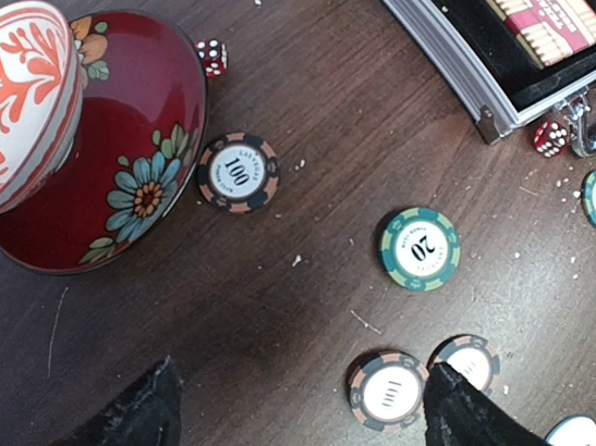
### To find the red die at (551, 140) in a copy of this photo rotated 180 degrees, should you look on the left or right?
Left.

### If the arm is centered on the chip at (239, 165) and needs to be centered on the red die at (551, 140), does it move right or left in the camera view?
Right.

